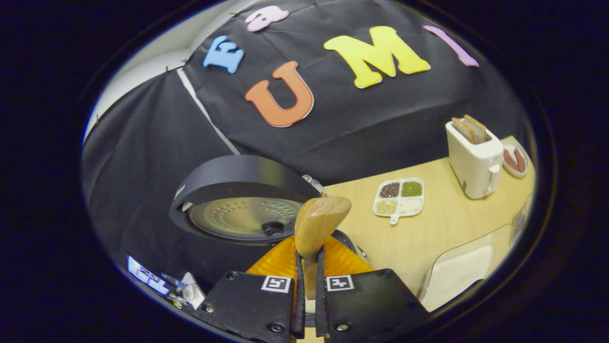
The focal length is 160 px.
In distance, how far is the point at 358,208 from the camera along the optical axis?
1.605 feet

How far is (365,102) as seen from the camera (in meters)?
0.49

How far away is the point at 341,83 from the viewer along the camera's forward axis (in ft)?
1.55

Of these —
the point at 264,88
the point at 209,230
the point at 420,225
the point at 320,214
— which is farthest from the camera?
the point at 264,88

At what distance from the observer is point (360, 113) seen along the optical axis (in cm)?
51.8

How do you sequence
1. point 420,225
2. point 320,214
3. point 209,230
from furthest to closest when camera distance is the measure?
point 420,225
point 209,230
point 320,214

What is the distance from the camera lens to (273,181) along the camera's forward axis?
131 millimetres

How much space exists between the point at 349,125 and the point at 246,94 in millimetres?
481

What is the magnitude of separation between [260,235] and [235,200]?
16.5 centimetres

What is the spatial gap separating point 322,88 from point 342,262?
0.61m

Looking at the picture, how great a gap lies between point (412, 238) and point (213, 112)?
0.96 metres

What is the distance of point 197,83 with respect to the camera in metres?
0.51

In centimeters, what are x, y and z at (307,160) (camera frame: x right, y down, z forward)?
(0.7, -7.2, 68.7)

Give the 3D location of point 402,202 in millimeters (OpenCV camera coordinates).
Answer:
(291, 94, 391)

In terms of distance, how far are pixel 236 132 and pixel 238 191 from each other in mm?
652

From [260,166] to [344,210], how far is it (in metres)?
0.09

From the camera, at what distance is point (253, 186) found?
0.12 metres

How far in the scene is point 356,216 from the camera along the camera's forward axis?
1.531 feet

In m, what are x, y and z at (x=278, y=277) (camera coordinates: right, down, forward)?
(-0.015, 0.063, 0.064)

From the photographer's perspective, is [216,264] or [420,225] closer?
[420,225]

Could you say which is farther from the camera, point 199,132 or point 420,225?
point 199,132

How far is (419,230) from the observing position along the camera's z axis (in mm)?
286

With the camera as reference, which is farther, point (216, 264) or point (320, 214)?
point (216, 264)
